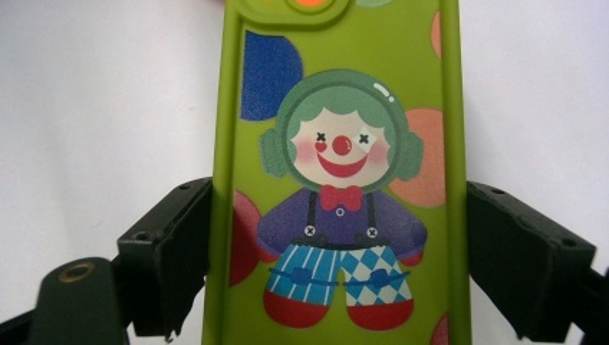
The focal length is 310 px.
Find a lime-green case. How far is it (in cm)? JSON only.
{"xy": [339, 247], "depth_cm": 7.8}
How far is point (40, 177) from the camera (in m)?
0.17
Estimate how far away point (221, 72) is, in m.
0.09
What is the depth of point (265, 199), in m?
0.08
